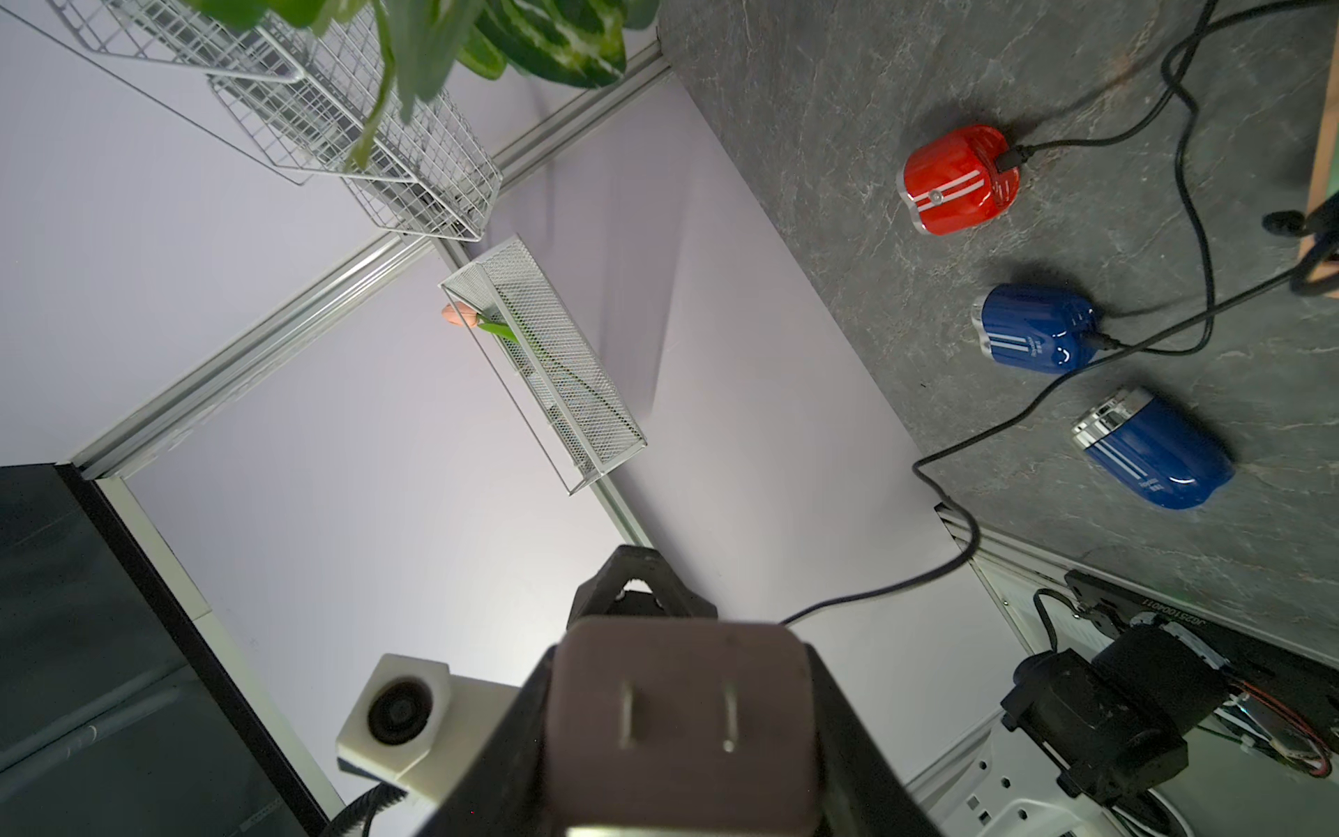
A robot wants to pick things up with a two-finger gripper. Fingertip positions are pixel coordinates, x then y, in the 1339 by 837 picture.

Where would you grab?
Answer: [[988, 284], [1099, 375]]

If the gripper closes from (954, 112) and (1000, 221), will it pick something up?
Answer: Yes

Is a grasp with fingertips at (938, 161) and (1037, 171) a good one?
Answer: No

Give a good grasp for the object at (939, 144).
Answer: [[967, 98], [1017, 222]]

